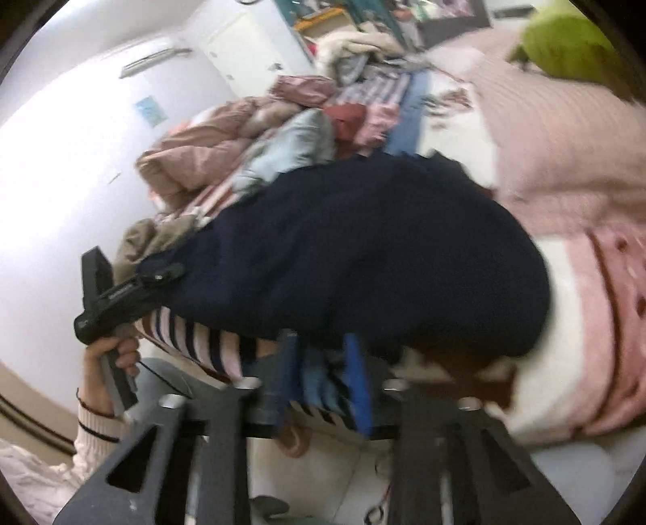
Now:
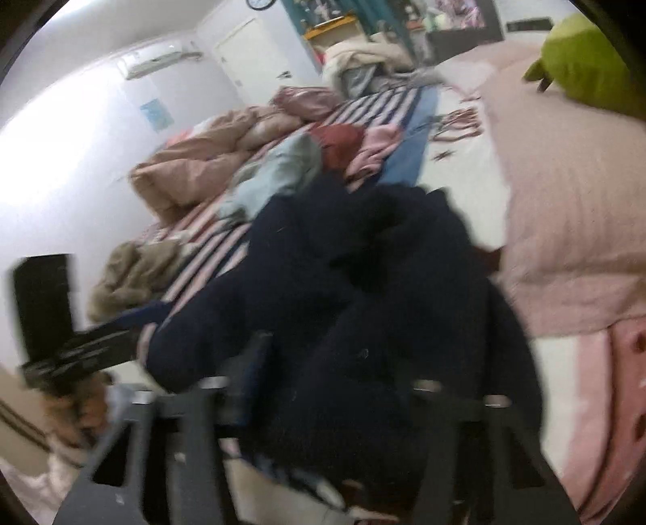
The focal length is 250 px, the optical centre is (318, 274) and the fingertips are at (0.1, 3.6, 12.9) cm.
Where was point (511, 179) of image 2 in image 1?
[499, 139]
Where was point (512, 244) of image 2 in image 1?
[503, 179]
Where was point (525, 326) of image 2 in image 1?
[521, 229]
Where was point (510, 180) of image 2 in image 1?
[498, 139]
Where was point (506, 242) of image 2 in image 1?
[497, 181]
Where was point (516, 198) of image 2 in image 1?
[503, 151]
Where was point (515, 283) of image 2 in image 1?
[508, 201]
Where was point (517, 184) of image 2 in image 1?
[502, 139]
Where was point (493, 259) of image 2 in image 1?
[487, 191]
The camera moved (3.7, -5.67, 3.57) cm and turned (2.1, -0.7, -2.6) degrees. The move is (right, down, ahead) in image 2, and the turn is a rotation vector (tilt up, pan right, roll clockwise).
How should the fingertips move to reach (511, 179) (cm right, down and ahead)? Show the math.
In image 1: (499, 139)
Lens distortion: too large to triangulate
Depth ≈ 18.9 cm
Right of the camera ≈ 20.3 cm
Down from the camera ≈ -9.9 cm
Offset = (right, down, depth) - fingertips = (20.3, -9.9, 18.9) - (0.1, 3.6, 12.9) = (20.2, -13.5, 6.0) cm
Between the fingers? no
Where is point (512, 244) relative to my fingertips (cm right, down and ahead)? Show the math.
In image 1: (503, 179)
Lens distortion: too large to triangulate
Depth ≈ 15.5 cm
Right of the camera ≈ 15.7 cm
Down from the camera ≈ -2.4 cm
Offset = (right, down, depth) - fingertips = (15.7, -2.4, 15.5) - (0.1, 3.6, 12.9) = (15.6, -6.0, 2.6) cm
Between the fingers? no
